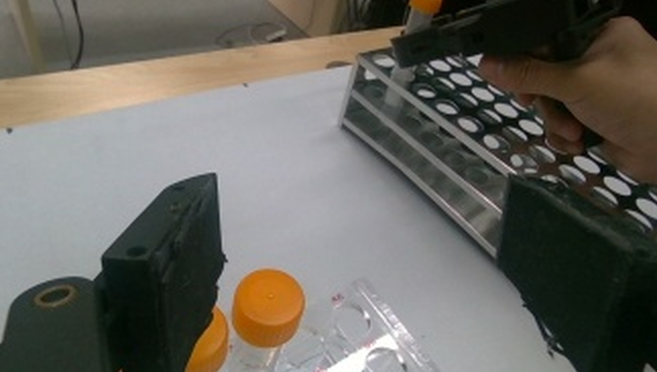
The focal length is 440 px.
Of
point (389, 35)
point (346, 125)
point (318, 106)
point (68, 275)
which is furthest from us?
point (389, 35)

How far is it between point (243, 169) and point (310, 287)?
11.5cm

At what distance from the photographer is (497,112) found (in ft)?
1.11

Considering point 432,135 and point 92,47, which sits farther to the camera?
point 92,47

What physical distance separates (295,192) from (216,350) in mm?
228

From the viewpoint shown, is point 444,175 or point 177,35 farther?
point 177,35

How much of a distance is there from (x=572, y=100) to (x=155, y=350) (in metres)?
0.27

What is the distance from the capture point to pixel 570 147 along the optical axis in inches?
11.59

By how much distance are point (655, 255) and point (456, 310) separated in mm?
235

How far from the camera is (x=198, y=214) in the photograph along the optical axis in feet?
0.27

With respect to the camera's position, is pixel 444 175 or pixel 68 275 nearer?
pixel 68 275

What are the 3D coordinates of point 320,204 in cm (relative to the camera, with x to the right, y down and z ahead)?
(-0.6, 1.4, 33.3)

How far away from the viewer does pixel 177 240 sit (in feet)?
0.23

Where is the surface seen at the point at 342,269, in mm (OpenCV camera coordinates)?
(9, 56, 293)

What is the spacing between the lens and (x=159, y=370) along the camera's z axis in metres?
0.07

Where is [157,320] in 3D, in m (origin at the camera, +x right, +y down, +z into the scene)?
(-0.026, 0.020, 0.066)

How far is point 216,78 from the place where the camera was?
1.540 ft

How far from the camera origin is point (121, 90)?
41.8cm

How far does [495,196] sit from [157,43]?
1.83 metres

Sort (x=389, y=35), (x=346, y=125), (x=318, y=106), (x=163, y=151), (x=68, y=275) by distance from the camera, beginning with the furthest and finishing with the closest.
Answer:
(x=389, y=35), (x=318, y=106), (x=346, y=125), (x=163, y=151), (x=68, y=275)

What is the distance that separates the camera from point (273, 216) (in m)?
0.31

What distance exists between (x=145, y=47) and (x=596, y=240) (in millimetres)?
1971

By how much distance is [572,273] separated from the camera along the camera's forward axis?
78 mm
